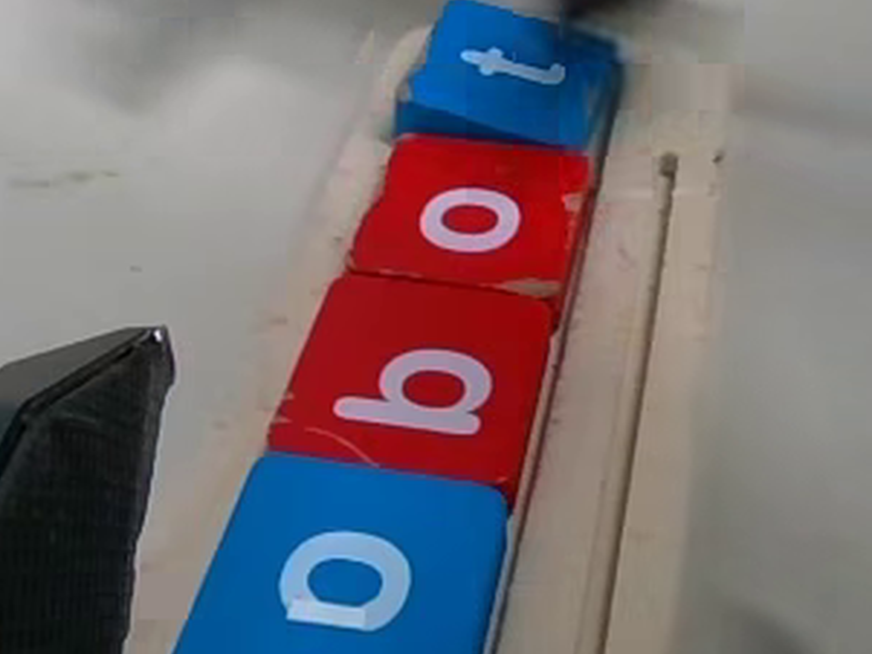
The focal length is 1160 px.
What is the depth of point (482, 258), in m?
0.142
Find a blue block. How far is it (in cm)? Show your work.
Position in the image: (340, 612)
Edge pixels: (212, 564), (487, 624)
Apparent size = sqrt((487 - 212)^2 + (624 - 564)^2) = 281 px
Actual size: about 2.7 cm
Depth = focal length * actual size / apparent size = 1160 * 2.7 / 281 = 11.1 cm
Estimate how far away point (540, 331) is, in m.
0.133
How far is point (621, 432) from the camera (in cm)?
12.9
